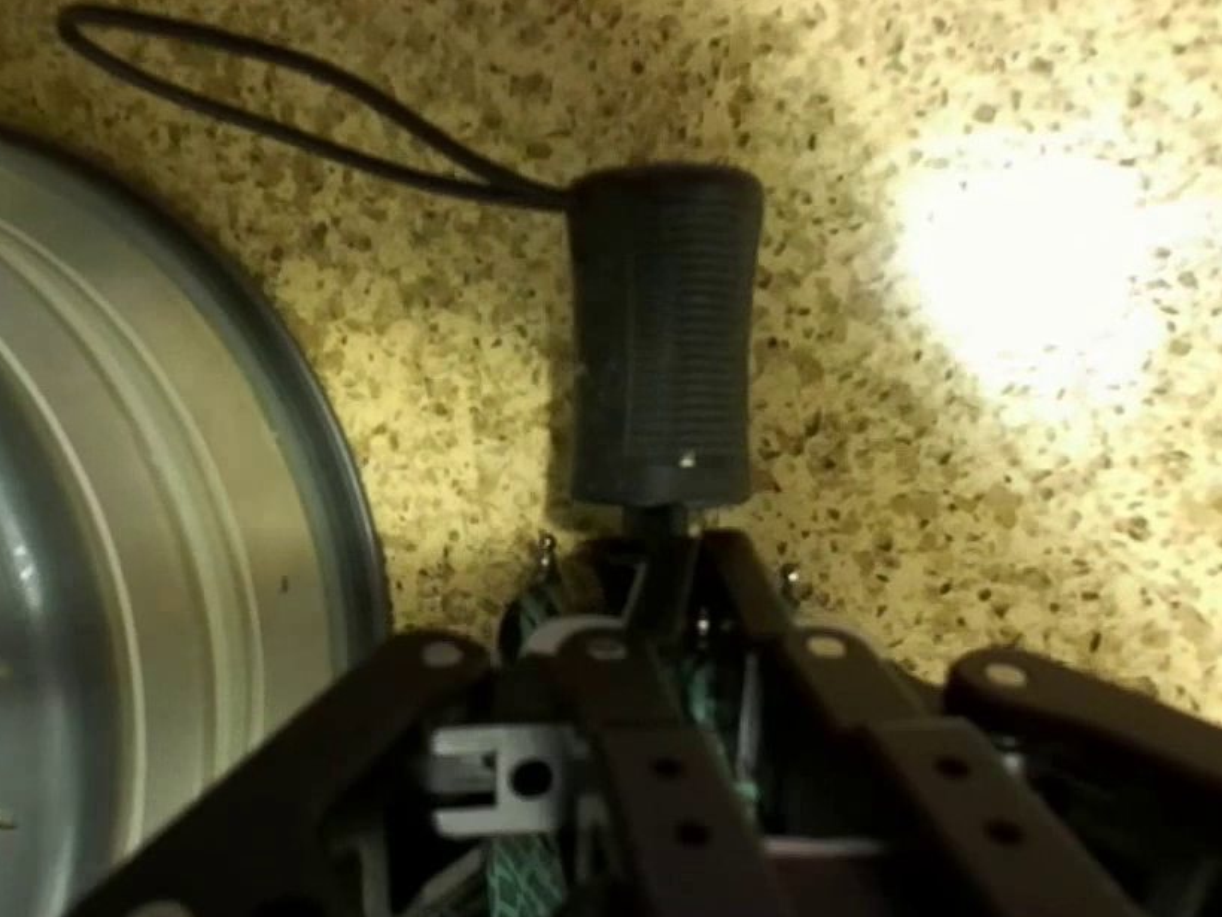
Input: How much jaw opening does the black ribbed handle at (665, 218) require? Give it in mm. No need to be exact.
Output: 27 millimetres
Input: Longest side of the black ribbed handle at (665, 218) — how long? Give it in mm. No need to be exact.
Output: 52 millimetres
Input: For this image, determine the depth of the black ribbed handle at (665, 218). Give it in mm. No need to be exact.
Output: 165 millimetres
